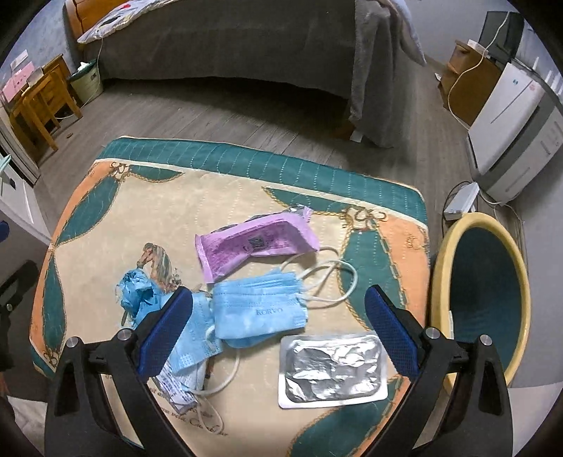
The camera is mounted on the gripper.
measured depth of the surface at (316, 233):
0.214 metres
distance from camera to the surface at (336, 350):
0.159 metres
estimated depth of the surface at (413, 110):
0.783 metres
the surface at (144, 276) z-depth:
0.176 metres
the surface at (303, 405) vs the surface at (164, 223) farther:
the surface at (164, 223)
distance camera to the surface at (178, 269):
0.200 metres
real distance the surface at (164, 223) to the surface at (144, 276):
0.068 metres
